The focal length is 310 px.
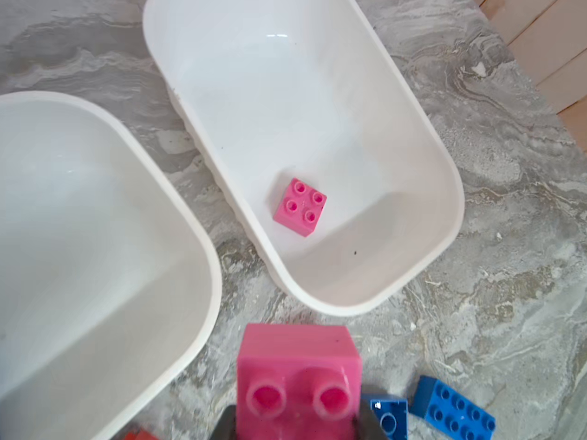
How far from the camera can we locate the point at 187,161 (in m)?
0.252

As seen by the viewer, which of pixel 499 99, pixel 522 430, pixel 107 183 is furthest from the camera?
pixel 499 99

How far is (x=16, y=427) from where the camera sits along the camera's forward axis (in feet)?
0.575

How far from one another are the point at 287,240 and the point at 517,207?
0.882 feet

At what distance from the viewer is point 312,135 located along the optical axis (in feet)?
0.949

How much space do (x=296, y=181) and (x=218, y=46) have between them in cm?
13.0

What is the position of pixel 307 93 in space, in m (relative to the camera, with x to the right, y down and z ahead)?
(0.013, -0.109, 0.300)

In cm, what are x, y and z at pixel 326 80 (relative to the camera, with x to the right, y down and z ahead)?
(3.1, -12.3, 30.5)

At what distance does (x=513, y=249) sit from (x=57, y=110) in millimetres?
403

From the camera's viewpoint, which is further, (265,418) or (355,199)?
(355,199)

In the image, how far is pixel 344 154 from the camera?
294 mm

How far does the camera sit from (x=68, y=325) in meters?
0.198

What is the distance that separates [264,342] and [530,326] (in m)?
0.341

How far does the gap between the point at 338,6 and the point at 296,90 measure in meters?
0.069

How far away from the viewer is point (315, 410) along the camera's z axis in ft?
0.241

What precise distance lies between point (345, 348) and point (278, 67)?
27.1cm

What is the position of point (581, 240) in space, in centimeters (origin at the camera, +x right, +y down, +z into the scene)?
(33.5, 2.3, 36.1)

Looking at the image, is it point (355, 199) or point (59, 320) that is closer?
point (59, 320)

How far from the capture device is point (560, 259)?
0.344 meters

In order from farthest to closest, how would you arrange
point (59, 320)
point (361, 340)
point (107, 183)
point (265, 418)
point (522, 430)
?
point (522, 430) > point (361, 340) > point (107, 183) > point (59, 320) > point (265, 418)

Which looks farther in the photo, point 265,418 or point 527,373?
point 527,373

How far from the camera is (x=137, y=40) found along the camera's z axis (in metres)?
0.268

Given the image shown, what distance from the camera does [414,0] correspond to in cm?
38.4
